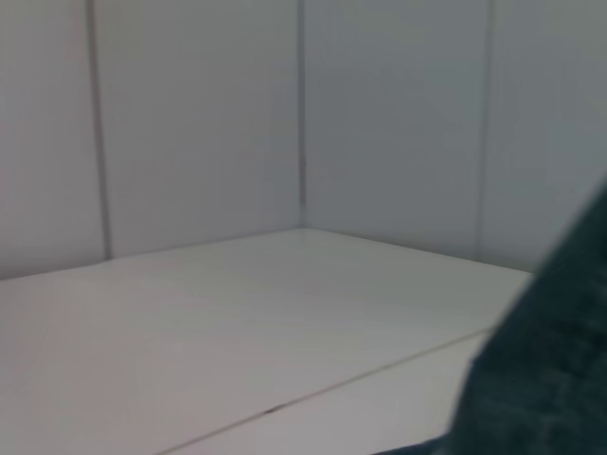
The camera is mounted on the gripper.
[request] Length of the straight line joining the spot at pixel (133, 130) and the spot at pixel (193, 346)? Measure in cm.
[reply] Looks like 46.7 cm.
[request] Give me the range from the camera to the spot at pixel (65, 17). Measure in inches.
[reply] It's 30.7 in away.
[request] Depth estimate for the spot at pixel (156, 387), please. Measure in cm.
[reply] Looks like 40.7 cm.
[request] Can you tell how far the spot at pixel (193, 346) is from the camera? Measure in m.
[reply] 0.477 m, roughly.
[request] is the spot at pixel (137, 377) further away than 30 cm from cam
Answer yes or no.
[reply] Yes.
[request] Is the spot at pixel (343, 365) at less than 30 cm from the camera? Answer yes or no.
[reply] No.
